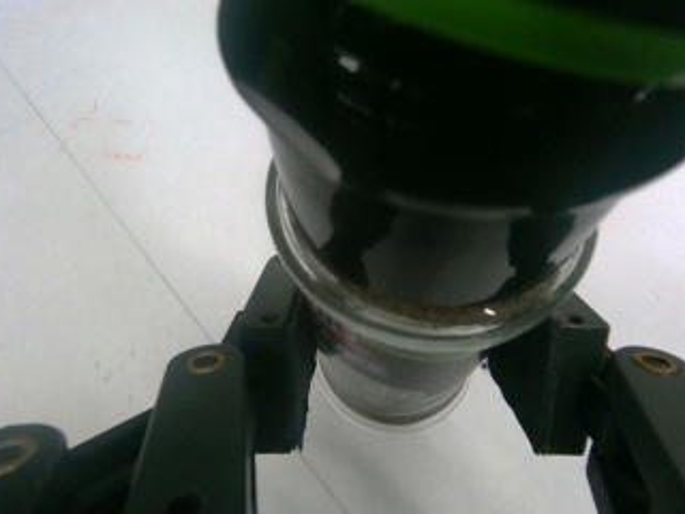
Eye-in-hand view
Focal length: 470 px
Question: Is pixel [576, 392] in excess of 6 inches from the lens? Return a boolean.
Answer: false

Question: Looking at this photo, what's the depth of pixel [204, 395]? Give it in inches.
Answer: 2.3 inches

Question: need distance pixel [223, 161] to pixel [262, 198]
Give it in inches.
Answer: 1.2 inches

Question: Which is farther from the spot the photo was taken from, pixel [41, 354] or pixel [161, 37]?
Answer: pixel [161, 37]

